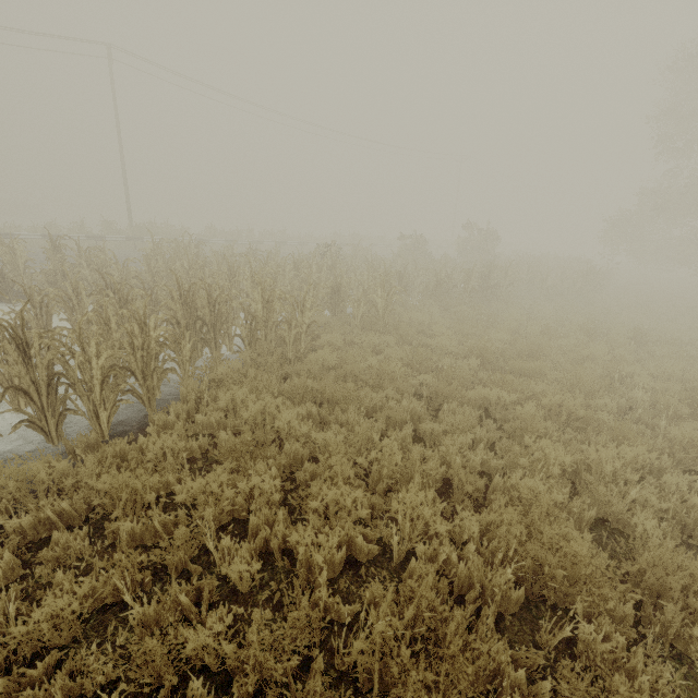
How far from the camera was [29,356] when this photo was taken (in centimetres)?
430

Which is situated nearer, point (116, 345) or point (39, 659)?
point (39, 659)

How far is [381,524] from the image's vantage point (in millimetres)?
3799

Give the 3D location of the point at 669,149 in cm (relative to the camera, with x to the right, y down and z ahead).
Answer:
(1932, -1201, 2106)

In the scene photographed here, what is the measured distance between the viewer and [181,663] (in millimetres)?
2426

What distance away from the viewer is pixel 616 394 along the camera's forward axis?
6.88 metres

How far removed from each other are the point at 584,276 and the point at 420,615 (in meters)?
19.3

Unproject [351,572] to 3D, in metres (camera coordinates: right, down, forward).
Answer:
(0.03, 2.15, 3.36)

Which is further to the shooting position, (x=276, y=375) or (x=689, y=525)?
(x=276, y=375)

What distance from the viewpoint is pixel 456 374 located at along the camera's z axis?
22.6 ft

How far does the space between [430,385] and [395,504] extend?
378 centimetres

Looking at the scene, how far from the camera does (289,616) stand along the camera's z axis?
2814 mm

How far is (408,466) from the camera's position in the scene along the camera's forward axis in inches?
168

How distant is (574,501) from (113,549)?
4.83m

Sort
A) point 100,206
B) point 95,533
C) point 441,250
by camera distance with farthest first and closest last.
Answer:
1. point 100,206
2. point 441,250
3. point 95,533

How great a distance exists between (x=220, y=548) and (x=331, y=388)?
2.81m

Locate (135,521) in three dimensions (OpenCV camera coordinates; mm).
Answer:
(-2071, 1679, 3391)

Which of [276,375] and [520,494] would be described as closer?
[520,494]

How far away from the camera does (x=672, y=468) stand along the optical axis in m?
5.30

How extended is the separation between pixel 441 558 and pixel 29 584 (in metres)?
3.60

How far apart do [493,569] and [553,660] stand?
693 mm

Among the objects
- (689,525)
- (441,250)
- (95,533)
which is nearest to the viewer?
(95,533)

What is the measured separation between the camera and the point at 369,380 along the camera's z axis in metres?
6.47
